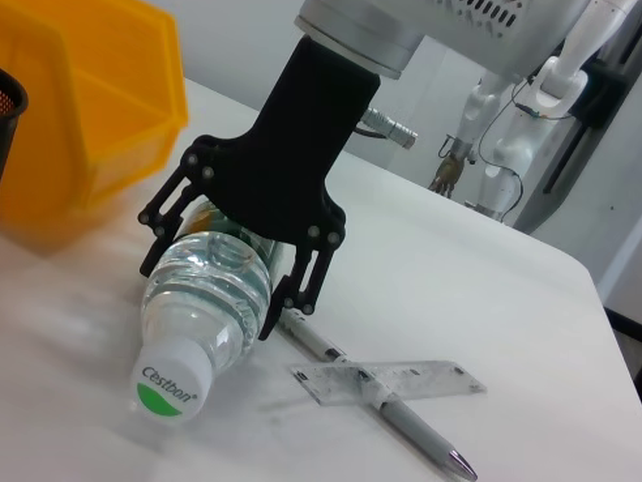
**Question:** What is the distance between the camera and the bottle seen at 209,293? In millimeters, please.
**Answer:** 361

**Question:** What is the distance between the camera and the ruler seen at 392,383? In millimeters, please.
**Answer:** 447

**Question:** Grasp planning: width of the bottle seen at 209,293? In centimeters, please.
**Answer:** 5.5

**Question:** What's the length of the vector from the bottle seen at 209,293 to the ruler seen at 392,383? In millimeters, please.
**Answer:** 146

